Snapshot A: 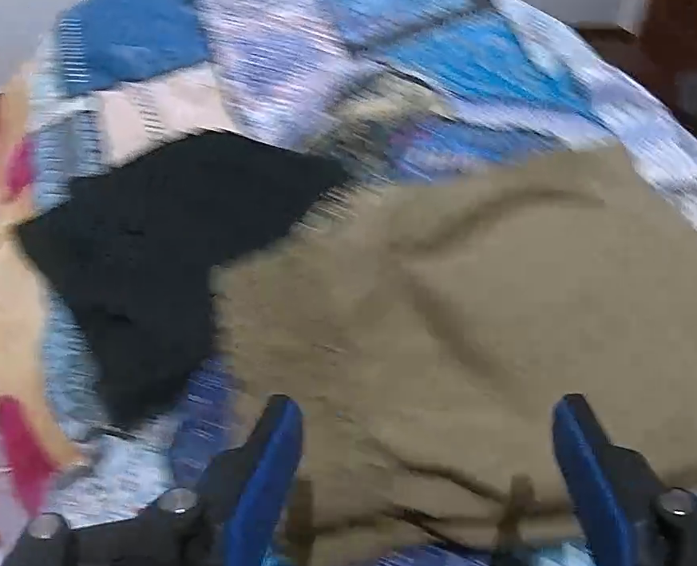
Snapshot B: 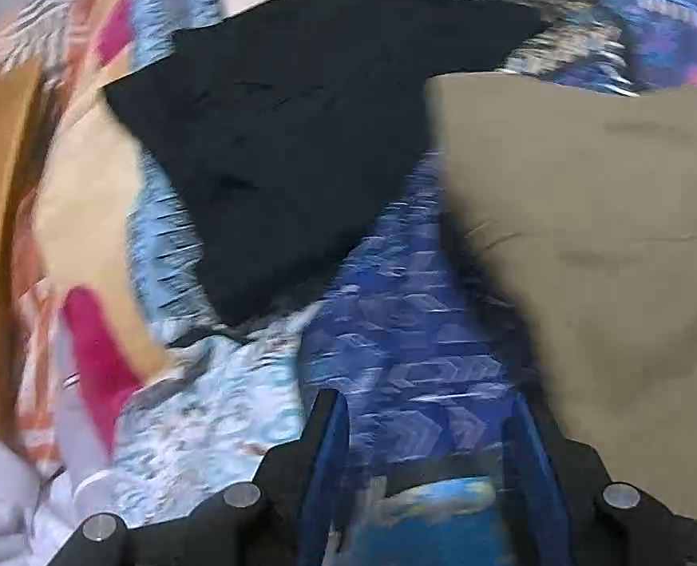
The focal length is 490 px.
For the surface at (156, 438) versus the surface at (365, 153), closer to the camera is the surface at (156, 438).
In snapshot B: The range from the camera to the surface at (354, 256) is 22.6 cm.
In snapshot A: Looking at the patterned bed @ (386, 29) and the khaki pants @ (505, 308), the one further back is the patterned bed.
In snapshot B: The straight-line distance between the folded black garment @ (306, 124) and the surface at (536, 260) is 21.1 cm.
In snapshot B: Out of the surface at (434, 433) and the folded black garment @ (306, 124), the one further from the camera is the folded black garment @ (306, 124).
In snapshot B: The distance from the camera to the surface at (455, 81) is 14.8 cm.
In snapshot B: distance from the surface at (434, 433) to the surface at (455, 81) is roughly 11.1 cm
